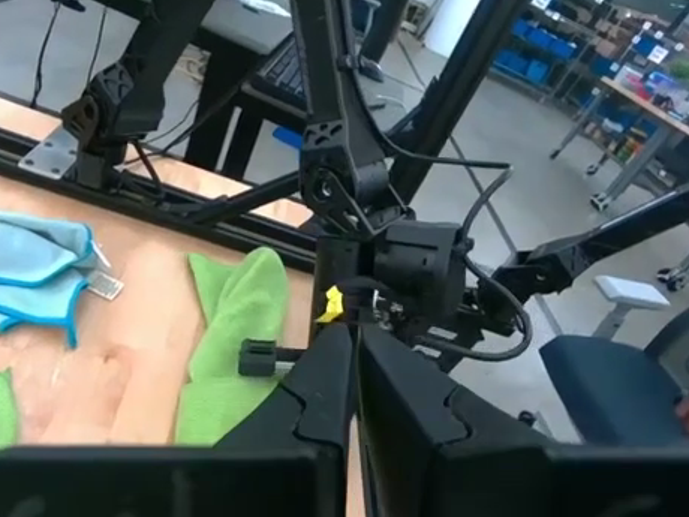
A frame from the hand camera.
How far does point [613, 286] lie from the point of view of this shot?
146.4 centimeters
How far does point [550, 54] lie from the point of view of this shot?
588.9 centimeters
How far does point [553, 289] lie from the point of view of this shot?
71.2 centimeters
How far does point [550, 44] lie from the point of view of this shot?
586.1 centimeters
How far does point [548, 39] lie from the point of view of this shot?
587.6 centimeters
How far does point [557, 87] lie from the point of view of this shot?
588.8 centimeters
